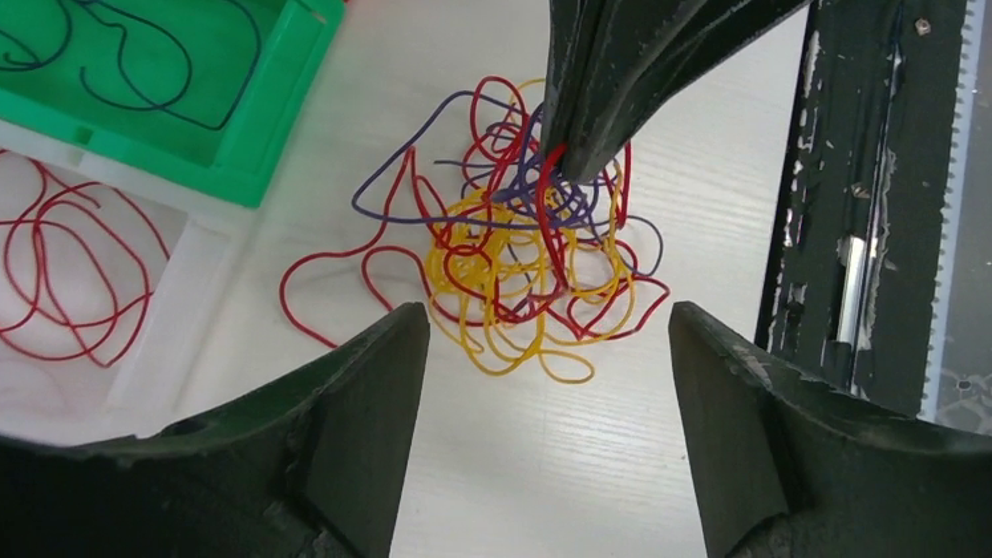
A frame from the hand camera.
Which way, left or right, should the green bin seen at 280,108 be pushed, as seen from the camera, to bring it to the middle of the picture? right
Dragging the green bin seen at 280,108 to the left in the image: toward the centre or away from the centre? away from the centre
